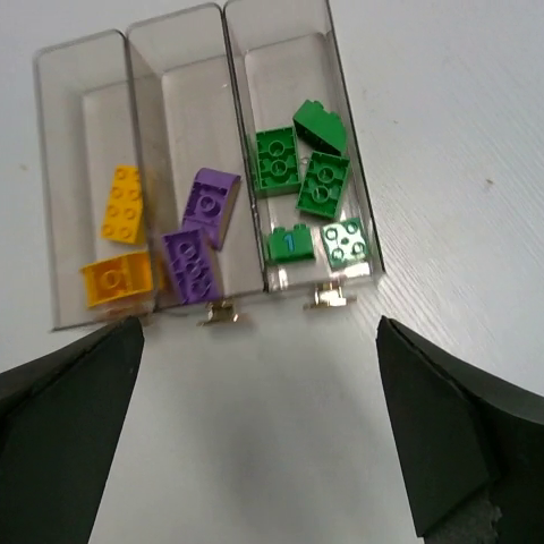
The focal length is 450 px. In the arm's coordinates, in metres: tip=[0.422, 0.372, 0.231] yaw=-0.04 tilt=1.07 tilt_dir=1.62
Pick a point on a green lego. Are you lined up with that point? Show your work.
Green lego: at (326, 175)
Spot straight below the gripper: (308, 345)
Error right in the picture ≈ 0.017 m
Error up in the picture ≈ 0.133 m
Picture right, in the arm's axes = (cos(yaw), sin(yaw)) = (cos(-0.04), sin(-0.04)) = (0.999, -0.040)
Picture up, in the arm's axes = (-sin(yaw), cos(yaw)) = (0.040, 0.999)
Move = error right × picture right + error up × picture up = 0.017 × (0.999, -0.040) + 0.133 × (0.040, 0.999) = (0.022, 0.132) m
New position = tip + move = (0.422, 0.372) + (0.022, 0.132) = (0.444, 0.504) m
Length of the move = √(0.022² + 0.132²) = 0.134 m
Lined up (within 0.02 m)? 0.134 ≥ 0.02, so no
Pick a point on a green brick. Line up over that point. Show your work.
Green brick: at (279, 178)
Spot straight below the gripper: (308, 345)
Error right in the picture ≈ -0.021 m
Error up in the picture ≈ 0.129 m
Picture right, in the arm's axes = (cos(yaw), sin(yaw)) = (cos(-0.04), sin(-0.04)) = (0.999, -0.040)
Picture up, in the arm's axes = (-sin(yaw), cos(yaw)) = (0.040, 0.999)
Move = error right × picture right + error up × picture up = -0.021 × (0.999, -0.040) + 0.129 × (0.040, 0.999) = (-0.016, 0.130) m
New position = tip + move = (0.422, 0.372) + (-0.016, 0.130) = (0.406, 0.502) m
Length of the move = √((-0.016)² + 0.130²) = 0.131 m
Already lined up (within 0.02 m)? 0.131 ≥ 0.02, so no
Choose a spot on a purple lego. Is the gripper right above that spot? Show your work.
Purple lego: at (213, 193)
Spot straight below the gripper: (308, 345)
Error right in the picture ≈ -0.076 m
Error up in the picture ≈ 0.122 m
Picture right, in the arm's axes = (cos(yaw), sin(yaw)) = (cos(-0.04), sin(-0.04)) = (0.999, -0.040)
Picture up, in the arm's axes = (-sin(yaw), cos(yaw)) = (0.040, 0.999)
Move = error right × picture right + error up × picture up = -0.076 × (0.999, -0.040) + 0.122 × (0.040, 0.999) = (-0.071, 0.125) m
New position = tip + move = (0.422, 0.372) + (-0.071, 0.125) = (0.351, 0.497) m
Length of the move = √((-0.071)² + 0.125²) = 0.144 m
Lined up (within 0.02 m)? 0.144 ≥ 0.02, so no
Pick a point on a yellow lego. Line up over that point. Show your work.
Yellow lego: at (122, 227)
Spot straight below the gripper: (308, 345)
Error right in the picture ≈ -0.149 m
Error up in the picture ≈ 0.093 m
Picture right, in the arm's axes = (cos(yaw), sin(yaw)) = (cos(-0.04), sin(-0.04)) = (0.999, -0.040)
Picture up, in the arm's axes = (-sin(yaw), cos(yaw)) = (0.040, 0.999)
Move = error right × picture right + error up × picture up = -0.149 × (0.999, -0.040) + 0.093 × (0.040, 0.999) = (-0.145, 0.099) m
New position = tip + move = (0.422, 0.372) + (-0.145, 0.099) = (0.277, 0.471) m
Length of the move = √((-0.145)² + 0.099²) = 0.176 m
Already lined up (within 0.02 m)? 0.176 ≥ 0.02, so no
